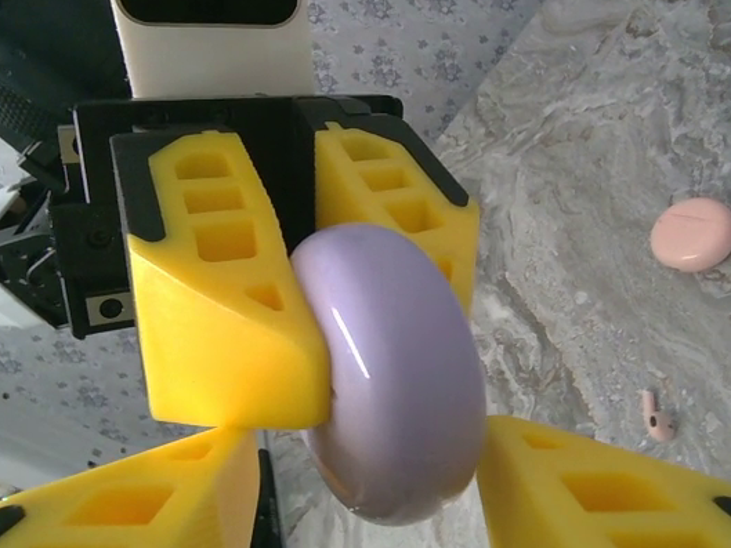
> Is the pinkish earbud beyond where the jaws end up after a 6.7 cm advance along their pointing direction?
Yes
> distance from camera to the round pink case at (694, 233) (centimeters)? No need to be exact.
33
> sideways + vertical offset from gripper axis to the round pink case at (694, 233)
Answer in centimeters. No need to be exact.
21 to the right, 7 down
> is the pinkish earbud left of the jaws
No
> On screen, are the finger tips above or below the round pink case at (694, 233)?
Below
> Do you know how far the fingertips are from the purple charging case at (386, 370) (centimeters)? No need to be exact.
3
